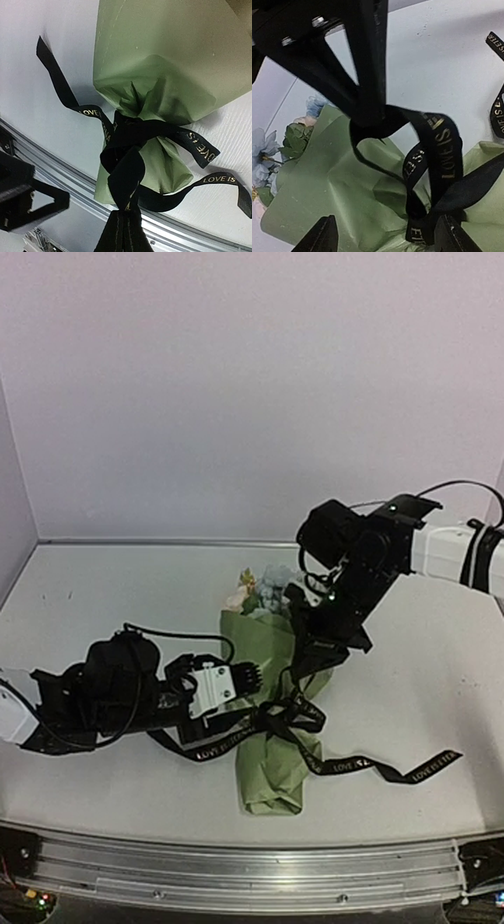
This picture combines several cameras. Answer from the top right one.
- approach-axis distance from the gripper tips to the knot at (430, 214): 44 millimetres
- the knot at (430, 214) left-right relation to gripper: right
